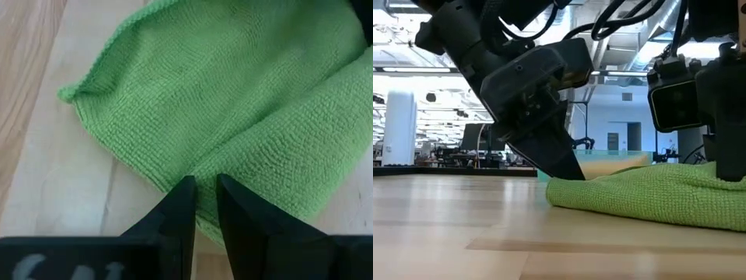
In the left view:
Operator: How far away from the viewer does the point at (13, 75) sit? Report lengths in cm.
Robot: 12.1 centimeters
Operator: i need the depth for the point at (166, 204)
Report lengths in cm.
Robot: 7.6 centimeters
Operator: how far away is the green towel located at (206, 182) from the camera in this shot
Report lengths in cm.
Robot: 10.8 centimeters
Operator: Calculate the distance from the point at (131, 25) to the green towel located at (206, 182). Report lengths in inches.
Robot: 3.3 inches
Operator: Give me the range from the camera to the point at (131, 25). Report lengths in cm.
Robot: 12.5 centimeters
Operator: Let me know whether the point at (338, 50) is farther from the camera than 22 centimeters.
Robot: no
